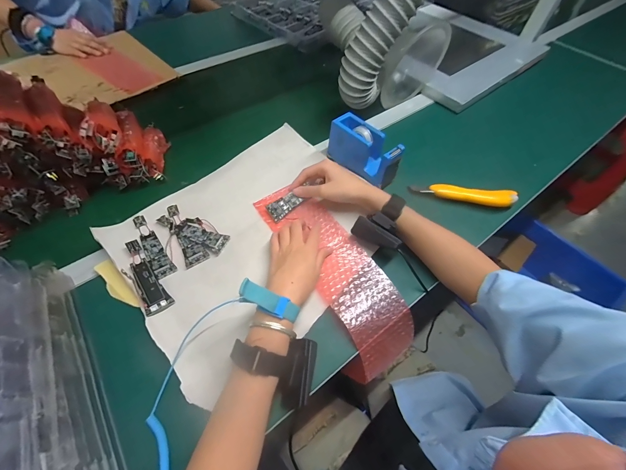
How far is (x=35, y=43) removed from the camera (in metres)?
0.70

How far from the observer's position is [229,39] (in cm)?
125.2

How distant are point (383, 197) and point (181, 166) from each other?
583mm

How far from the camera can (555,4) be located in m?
0.71

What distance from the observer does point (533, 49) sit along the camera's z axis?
74.5 centimetres

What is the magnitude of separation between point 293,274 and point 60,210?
1.371 ft

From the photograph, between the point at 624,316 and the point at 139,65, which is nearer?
the point at 624,316

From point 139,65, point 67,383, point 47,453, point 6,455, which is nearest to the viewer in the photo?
point 6,455

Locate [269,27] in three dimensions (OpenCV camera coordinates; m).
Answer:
(-0.126, -0.603, 0.792)

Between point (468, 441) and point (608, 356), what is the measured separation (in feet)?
0.51

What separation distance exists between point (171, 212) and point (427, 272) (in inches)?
16.02

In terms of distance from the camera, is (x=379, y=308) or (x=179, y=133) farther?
(x=179, y=133)

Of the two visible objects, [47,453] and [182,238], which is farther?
[182,238]

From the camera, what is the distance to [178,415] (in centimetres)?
30.2

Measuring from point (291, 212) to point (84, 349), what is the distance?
321mm

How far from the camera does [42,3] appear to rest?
2.406 feet

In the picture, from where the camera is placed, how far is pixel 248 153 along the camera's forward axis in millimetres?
511

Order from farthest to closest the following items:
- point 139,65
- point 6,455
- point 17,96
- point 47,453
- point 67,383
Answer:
point 139,65 > point 17,96 > point 67,383 > point 47,453 > point 6,455

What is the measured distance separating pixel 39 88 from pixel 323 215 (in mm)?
457

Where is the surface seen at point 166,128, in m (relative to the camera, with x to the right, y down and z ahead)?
(-0.371, -0.269, 0.691)

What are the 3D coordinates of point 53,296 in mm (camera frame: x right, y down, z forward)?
(-313, 74, 329)

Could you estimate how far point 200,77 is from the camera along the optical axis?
68.8 cm

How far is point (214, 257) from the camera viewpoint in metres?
0.41
